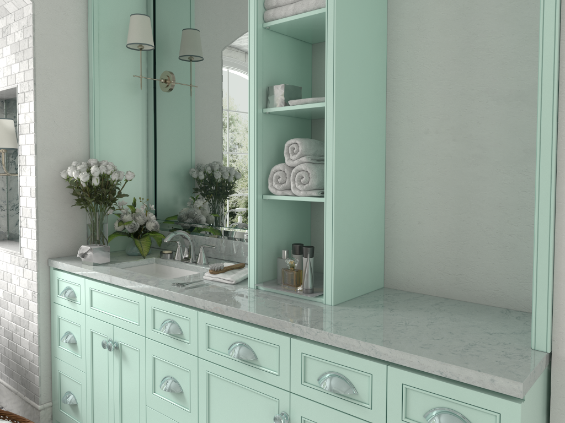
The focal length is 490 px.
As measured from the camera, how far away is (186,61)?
3.31 m

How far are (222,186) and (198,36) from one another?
39.8 inches

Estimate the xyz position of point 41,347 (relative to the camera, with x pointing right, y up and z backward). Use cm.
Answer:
(-153, -100, -311)

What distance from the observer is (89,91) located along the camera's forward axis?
3294 mm

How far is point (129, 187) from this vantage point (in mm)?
3496

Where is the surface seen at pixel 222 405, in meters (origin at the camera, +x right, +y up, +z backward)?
(-0.26, -0.93, -2.11)

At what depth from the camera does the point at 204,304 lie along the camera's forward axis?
7.05 ft

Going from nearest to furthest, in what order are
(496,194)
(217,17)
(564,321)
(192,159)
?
(564,321)
(496,194)
(217,17)
(192,159)

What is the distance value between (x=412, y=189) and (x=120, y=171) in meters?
1.93

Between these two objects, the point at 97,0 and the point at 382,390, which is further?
the point at 97,0

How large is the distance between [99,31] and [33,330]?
201cm

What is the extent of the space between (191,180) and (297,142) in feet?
4.22

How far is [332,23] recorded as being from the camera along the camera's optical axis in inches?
79.6

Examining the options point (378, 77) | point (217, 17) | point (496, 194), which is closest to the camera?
point (496, 194)

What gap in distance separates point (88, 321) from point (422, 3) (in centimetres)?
246

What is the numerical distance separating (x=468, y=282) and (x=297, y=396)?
89 centimetres

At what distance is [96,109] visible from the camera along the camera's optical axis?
3284 mm

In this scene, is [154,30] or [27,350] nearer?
[27,350]

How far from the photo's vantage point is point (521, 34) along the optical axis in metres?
1.96

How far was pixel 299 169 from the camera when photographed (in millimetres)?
2210

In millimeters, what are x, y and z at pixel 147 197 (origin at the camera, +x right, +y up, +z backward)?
(-997, -48, -3615)

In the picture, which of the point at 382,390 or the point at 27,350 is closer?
the point at 382,390

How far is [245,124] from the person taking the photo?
2.97 m
